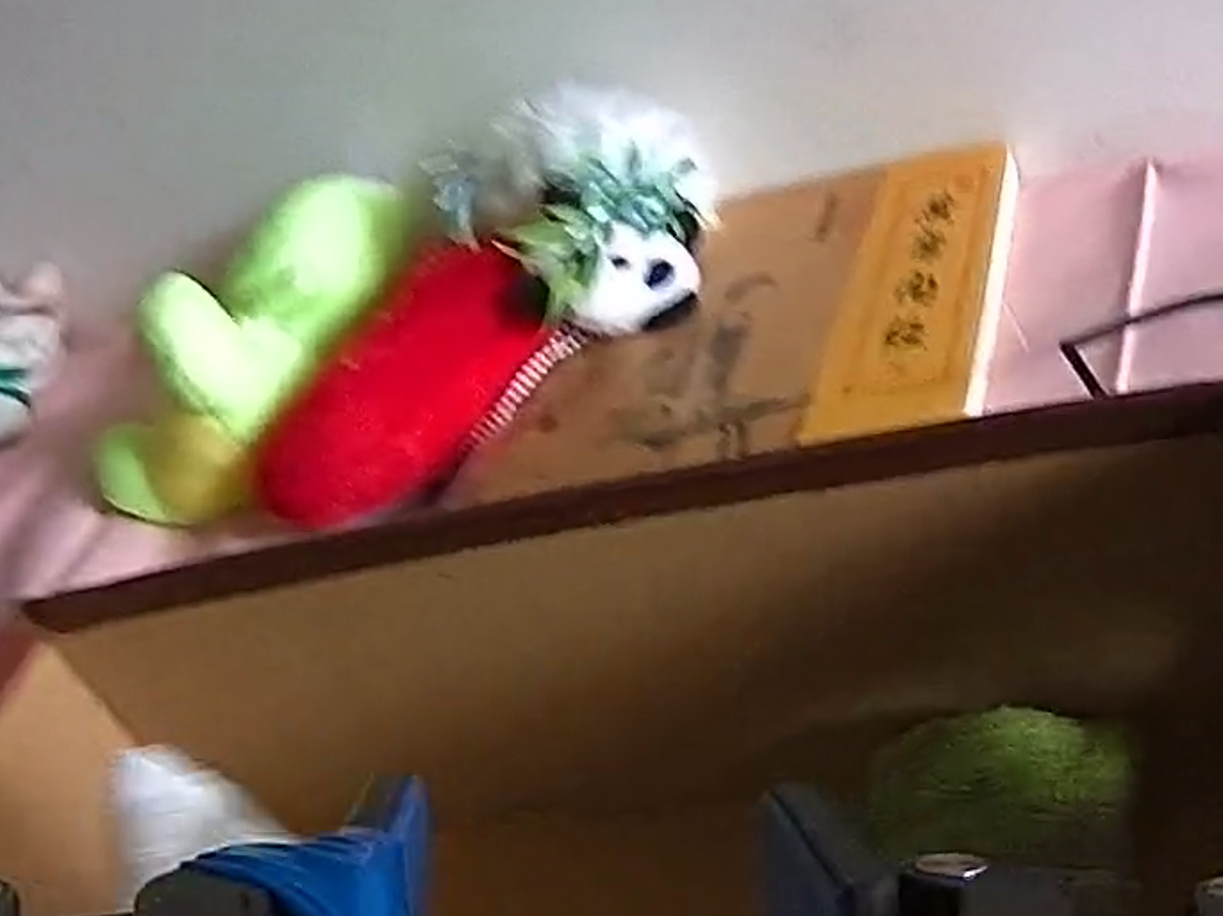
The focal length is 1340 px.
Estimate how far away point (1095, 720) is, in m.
0.282
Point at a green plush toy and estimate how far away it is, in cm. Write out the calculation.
Location: (329, 247)
Endpoints: (118, 508), (346, 177)
Apparent size = √((346 - 118)² + (508 - 177)²) = 402 px
Actual size ≈ 18.7 cm
Depth = focal length × actual size / apparent size = 1340 × 18.7 / 402 = 62.3 cm
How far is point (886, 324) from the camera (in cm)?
46.2
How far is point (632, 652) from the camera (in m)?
0.306
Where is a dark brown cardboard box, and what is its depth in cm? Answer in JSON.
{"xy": [597, 674], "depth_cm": 31.3}
